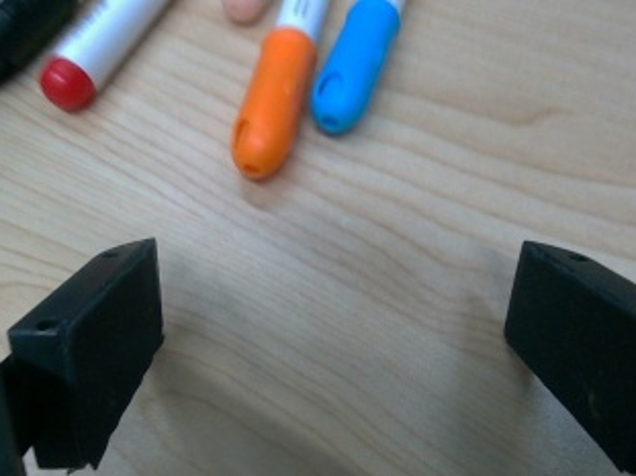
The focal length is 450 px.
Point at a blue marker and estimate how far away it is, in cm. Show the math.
Pixel: (346, 84)
Edge pixels: (332, 51), (379, 73)
Span in pixels = √((379 - 332)² + (73 - 51)²) = 52 px
Actual span ≈ 1.5 cm
Distance from the camera = focal length × actual span / span in pixels = 450 × 1.5 / 52 = 13.0 cm
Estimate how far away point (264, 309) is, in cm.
10.8
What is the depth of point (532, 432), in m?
0.093
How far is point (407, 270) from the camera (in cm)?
11.1
